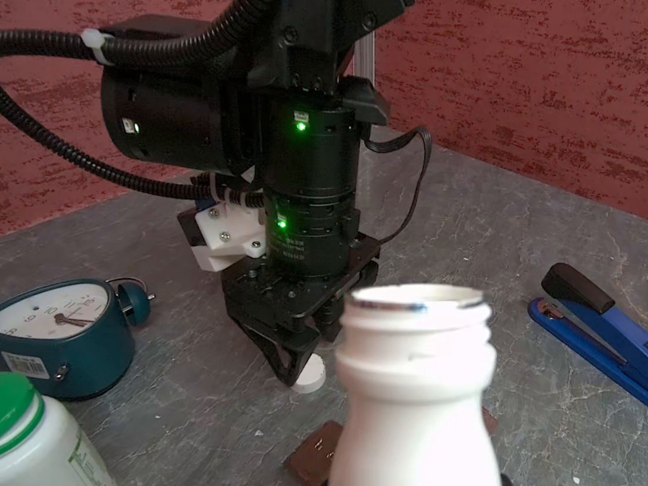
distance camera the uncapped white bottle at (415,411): About 6.1 cm from the camera.
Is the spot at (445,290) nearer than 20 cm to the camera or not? Yes.
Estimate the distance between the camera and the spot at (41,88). About 55.3 cm from the camera.
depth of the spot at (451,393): 5.9 cm from the camera.
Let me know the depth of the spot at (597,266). Estimated at 43.2 cm.
